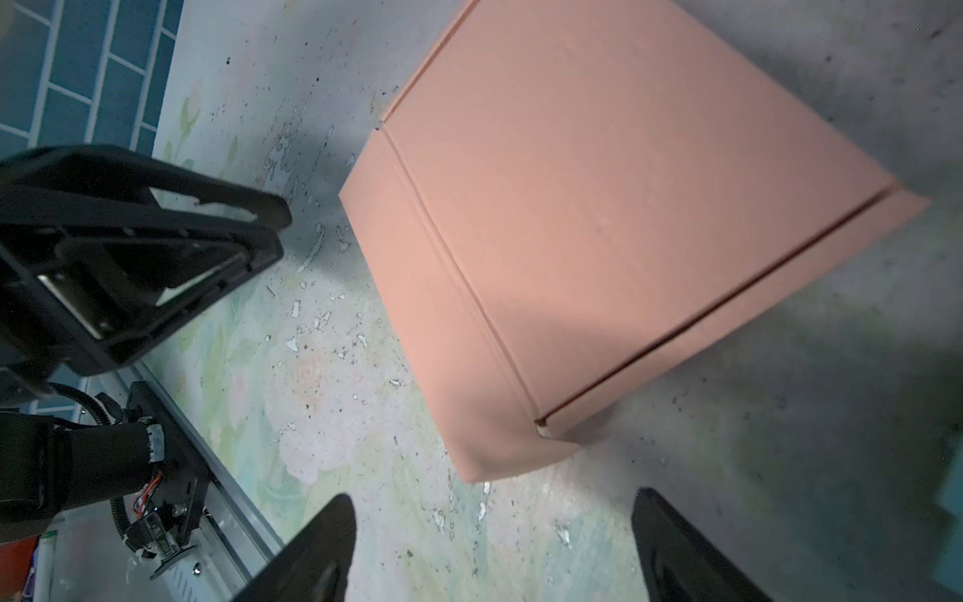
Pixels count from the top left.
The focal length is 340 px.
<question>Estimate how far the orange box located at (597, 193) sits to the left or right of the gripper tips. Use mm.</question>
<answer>33 millimetres right, approximately.</answer>
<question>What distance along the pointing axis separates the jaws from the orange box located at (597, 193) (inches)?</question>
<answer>Close to 1.7 inches.</answer>
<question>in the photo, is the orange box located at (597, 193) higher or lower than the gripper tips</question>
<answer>The orange box located at (597, 193) is higher in the photo.</answer>
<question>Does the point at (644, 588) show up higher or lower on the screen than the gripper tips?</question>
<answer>The point at (644, 588) is lower in the image.</answer>
